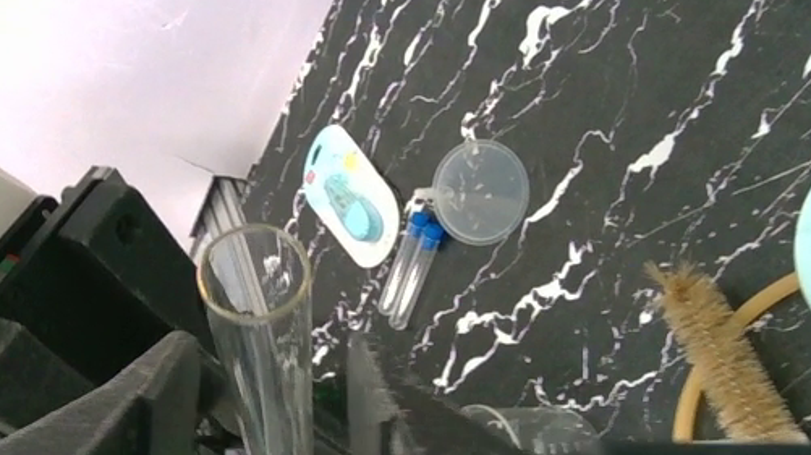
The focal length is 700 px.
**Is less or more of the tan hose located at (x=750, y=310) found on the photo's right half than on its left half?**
More.

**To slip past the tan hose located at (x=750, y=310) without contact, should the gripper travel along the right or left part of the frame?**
Left.

